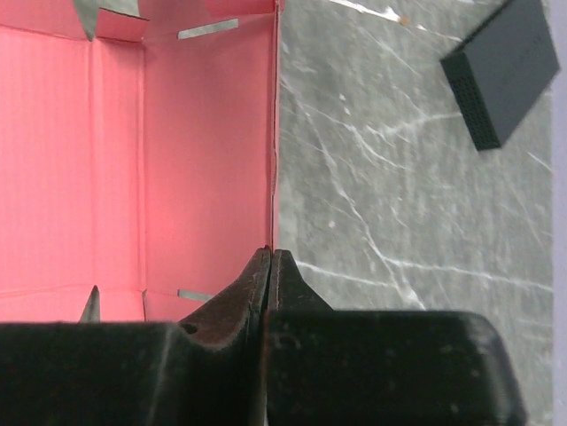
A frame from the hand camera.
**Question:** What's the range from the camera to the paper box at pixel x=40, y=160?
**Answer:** 17.9 centimeters.

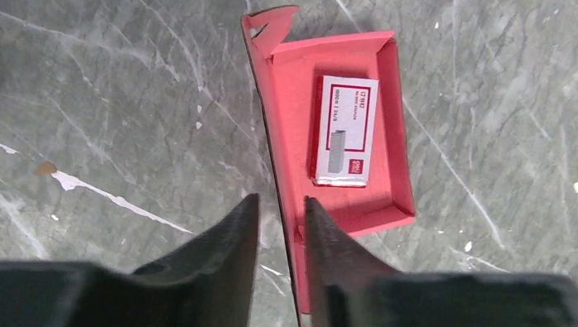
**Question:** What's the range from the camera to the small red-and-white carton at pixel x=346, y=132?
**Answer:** 23.5 centimeters.

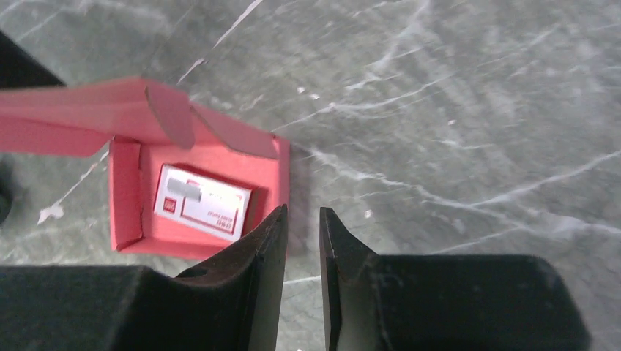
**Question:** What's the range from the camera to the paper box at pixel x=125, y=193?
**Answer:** 23.2 centimeters.

